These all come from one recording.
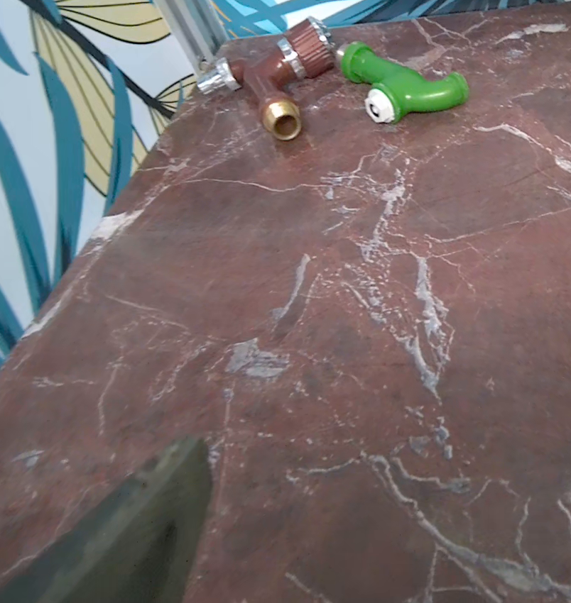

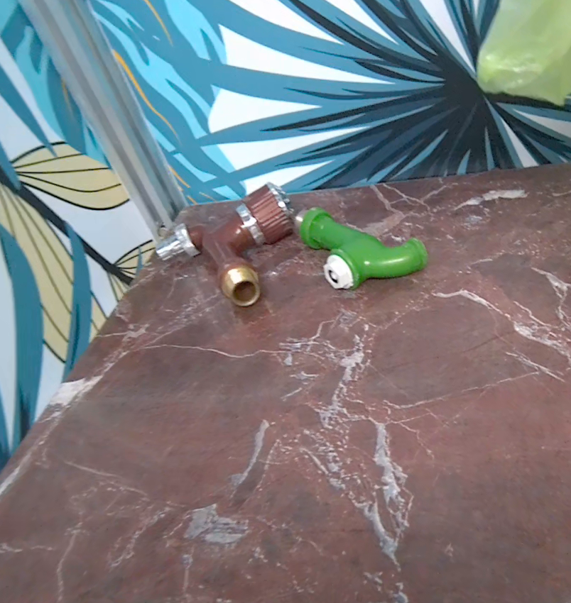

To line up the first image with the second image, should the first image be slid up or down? down
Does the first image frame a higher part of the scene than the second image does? no
